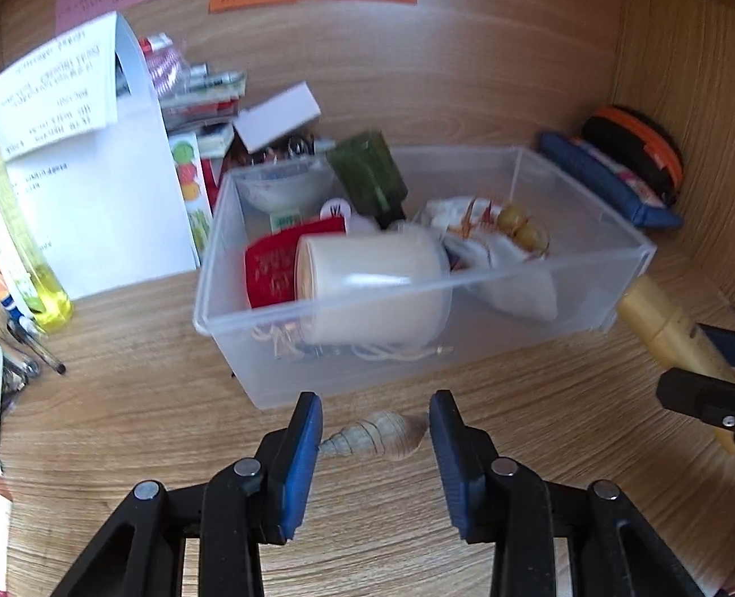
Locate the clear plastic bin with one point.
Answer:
(576, 262)

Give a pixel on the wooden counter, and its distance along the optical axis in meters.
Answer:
[378, 582], 0.104 meters

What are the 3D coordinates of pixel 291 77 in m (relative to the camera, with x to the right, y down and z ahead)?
(-0.076, -0.218, 0.287)

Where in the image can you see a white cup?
(371, 281)

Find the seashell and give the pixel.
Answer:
[378,436]

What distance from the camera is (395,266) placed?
14.6 centimetres

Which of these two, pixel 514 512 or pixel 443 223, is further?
pixel 443 223

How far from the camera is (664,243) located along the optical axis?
31.1cm

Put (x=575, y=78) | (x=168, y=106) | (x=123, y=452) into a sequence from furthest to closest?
(x=575, y=78)
(x=168, y=106)
(x=123, y=452)

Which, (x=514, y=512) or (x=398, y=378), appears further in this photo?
(x=398, y=378)

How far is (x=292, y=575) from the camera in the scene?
0.346ft

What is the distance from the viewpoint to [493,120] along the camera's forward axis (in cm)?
37.6

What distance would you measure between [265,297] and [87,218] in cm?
16.2

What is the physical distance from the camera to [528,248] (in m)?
0.197

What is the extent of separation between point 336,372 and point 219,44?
0.314 m

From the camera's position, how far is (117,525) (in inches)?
1.96

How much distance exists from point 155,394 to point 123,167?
15.2 centimetres

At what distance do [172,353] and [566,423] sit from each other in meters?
0.236

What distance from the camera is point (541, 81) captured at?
0.348m

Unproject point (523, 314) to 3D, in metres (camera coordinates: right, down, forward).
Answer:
(0.078, 0.008, 0.163)

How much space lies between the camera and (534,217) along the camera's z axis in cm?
28.4
